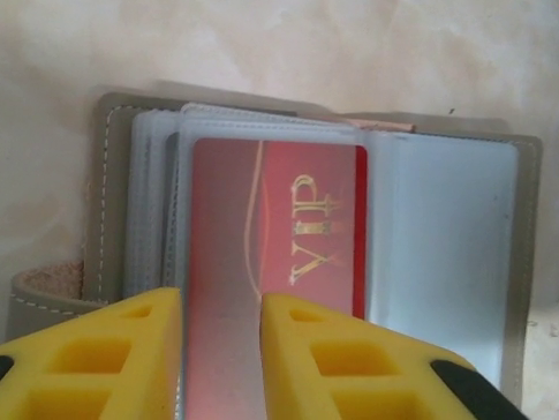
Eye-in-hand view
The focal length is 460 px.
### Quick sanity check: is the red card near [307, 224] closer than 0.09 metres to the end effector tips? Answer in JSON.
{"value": true}

